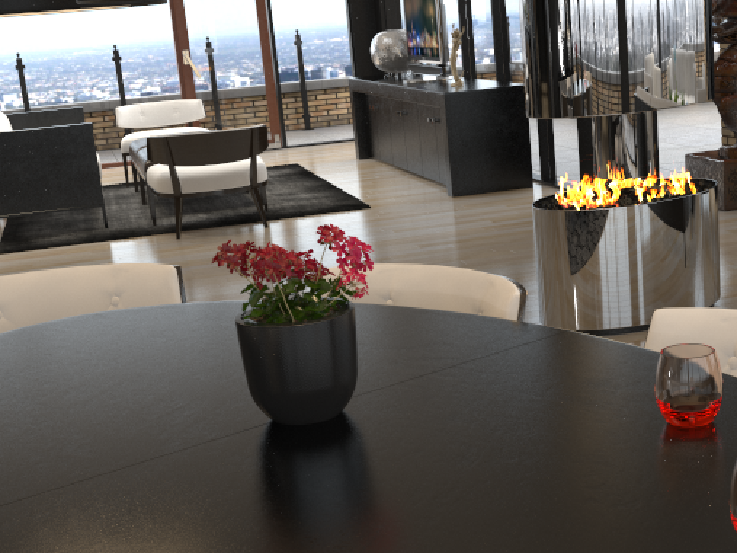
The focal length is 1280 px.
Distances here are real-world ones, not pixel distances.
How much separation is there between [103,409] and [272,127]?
1140 cm

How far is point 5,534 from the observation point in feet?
5.48

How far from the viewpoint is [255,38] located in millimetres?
13239

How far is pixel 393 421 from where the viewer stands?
196 centimetres

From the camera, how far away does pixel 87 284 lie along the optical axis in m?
3.28

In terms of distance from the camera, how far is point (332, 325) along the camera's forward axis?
193cm

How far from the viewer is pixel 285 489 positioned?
5.64 feet

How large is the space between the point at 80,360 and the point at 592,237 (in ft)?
9.72

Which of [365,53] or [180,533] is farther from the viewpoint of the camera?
[365,53]

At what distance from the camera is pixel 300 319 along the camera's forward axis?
6.40 ft

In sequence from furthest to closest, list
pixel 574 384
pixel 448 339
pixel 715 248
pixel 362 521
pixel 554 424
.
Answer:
pixel 715 248 > pixel 448 339 > pixel 574 384 > pixel 554 424 > pixel 362 521

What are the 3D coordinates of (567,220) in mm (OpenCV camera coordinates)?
(796, -224, 5101)

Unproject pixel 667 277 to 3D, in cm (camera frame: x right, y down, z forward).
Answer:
(122, 0, 517)

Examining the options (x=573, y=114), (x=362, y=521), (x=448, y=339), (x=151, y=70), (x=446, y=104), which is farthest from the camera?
(x=151, y=70)

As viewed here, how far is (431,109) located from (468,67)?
1.36 meters

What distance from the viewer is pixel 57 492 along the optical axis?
5.92ft

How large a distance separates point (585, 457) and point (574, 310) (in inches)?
138

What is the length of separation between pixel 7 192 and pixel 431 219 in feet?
9.46

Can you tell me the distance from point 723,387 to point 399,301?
110 cm

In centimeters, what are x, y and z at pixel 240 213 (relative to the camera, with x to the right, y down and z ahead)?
(-90, -45, 930)

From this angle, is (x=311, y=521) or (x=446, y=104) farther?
(x=446, y=104)

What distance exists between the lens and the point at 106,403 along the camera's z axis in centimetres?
221

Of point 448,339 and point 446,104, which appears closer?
point 448,339
